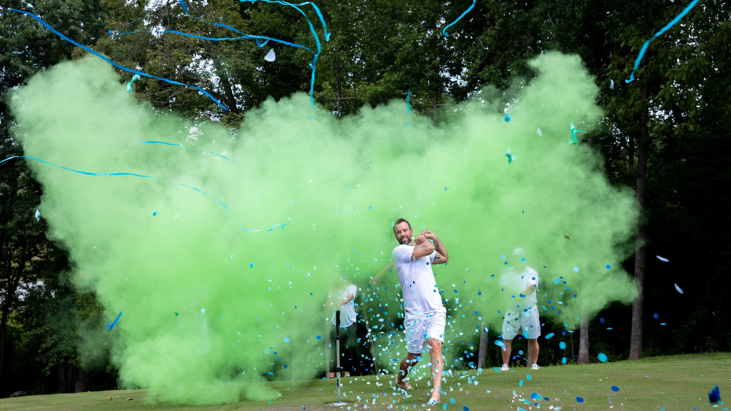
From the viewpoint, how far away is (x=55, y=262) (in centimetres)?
1941

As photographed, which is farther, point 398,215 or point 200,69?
point 200,69

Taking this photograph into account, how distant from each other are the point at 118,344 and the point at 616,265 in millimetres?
7505

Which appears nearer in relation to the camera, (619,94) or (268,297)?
(268,297)

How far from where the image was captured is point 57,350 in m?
17.4

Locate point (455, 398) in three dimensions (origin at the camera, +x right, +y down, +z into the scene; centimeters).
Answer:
(77, 164, 493)

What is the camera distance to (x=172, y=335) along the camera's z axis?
6059mm

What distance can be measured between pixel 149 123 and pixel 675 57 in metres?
9.24

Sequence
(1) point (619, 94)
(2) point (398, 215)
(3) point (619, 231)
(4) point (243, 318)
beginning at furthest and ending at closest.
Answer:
(1) point (619, 94), (3) point (619, 231), (2) point (398, 215), (4) point (243, 318)

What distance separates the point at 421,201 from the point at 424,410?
3.37 m

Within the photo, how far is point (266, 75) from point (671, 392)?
15.2 metres

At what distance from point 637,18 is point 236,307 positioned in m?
9.60

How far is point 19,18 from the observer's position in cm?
1641

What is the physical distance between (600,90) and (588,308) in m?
4.69

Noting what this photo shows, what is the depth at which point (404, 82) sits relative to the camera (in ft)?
46.3

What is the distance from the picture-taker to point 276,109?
9.24 meters

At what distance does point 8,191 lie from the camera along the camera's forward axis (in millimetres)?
16547

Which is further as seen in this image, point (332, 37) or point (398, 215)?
point (332, 37)

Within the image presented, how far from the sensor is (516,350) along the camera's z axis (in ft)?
65.3

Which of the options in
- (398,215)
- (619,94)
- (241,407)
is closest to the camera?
(241,407)

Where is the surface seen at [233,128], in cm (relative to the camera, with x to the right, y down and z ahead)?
(-304, -177, 1334)

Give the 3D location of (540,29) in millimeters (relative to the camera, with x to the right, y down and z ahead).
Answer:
(3871, -3895, 12836)

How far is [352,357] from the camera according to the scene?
356 inches
